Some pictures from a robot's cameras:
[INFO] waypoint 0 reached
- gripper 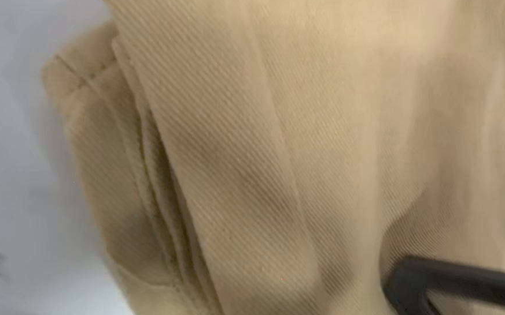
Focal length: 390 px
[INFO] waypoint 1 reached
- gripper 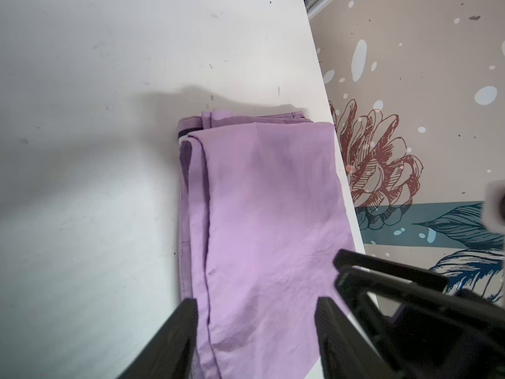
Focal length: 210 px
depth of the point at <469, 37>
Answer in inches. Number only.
11.6

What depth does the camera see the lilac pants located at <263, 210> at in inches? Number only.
8.2

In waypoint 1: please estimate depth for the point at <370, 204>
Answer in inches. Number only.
18.4

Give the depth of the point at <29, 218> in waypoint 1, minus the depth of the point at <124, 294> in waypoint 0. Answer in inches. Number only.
0.8

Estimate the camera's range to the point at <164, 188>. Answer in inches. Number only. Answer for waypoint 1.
7.4

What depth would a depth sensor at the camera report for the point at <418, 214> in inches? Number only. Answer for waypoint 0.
5.6

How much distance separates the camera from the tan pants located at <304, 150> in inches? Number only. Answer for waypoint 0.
4.3

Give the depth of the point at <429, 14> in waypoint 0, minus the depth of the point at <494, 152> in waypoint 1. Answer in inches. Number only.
-5.9

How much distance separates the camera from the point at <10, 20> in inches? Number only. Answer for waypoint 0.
4.4

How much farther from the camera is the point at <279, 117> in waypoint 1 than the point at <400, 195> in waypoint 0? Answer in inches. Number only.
5.9

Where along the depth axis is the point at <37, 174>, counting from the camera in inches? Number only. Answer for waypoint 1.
5.5

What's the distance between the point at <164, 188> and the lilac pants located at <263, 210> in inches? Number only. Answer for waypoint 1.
3.6

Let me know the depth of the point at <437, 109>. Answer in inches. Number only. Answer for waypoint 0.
6.2

